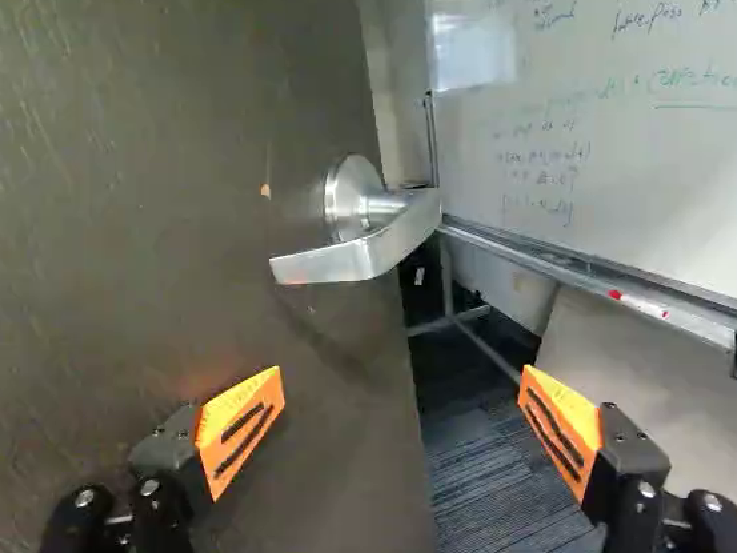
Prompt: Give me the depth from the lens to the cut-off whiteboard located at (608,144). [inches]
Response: around 26.7 inches

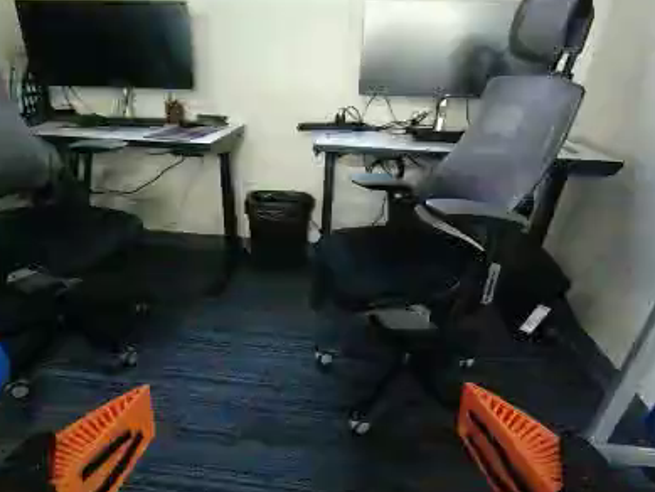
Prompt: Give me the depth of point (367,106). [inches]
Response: around 86.3 inches

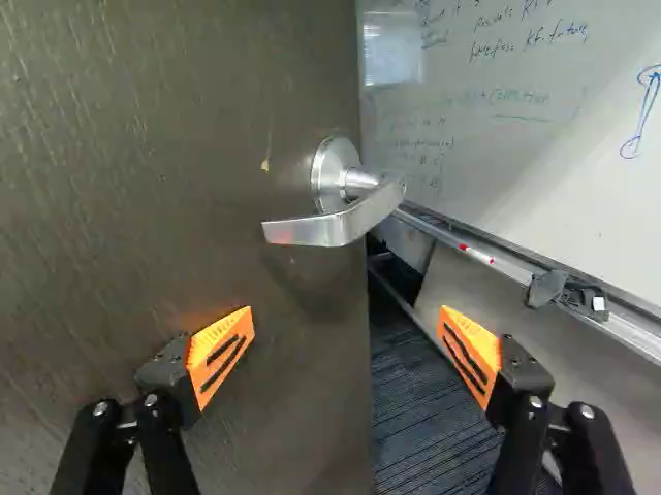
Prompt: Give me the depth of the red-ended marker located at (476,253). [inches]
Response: around 29.3 inches

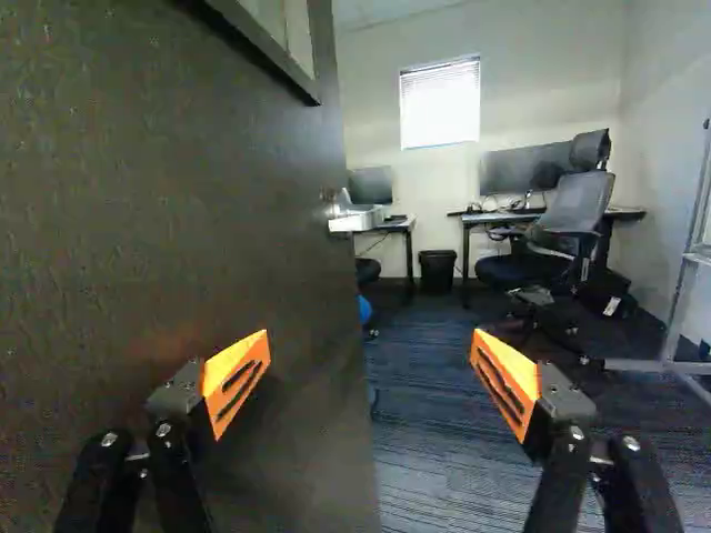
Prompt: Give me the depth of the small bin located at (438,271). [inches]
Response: around 102.6 inches

